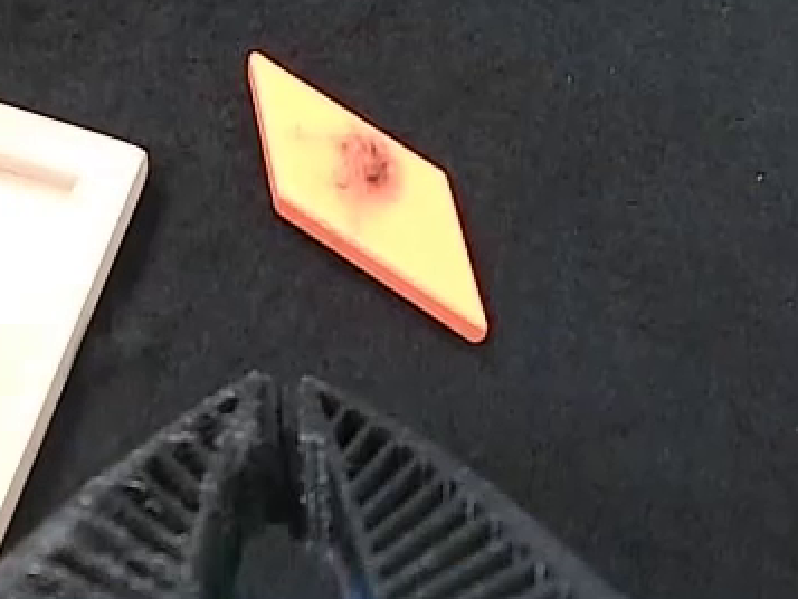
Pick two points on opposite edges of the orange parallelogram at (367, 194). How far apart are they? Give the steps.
Actual size ~ 2.6 cm
Opposite edges: (331, 249), (401, 145)
Size in the image = sqrt((401 - 331)**2 + (249 - 145)**2) = 125 px
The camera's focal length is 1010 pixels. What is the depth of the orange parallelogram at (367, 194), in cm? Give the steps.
Depth = focal length * actual size / size in the image = 1010 * 2.6 / 125 = 21.0 cm
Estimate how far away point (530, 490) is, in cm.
19.0
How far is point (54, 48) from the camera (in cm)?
21.3
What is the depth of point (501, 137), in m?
0.223
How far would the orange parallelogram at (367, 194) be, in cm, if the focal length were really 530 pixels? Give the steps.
Depth = focal length * actual size / size in the image = 530 * 2.6 / 125 = 11.0 cm
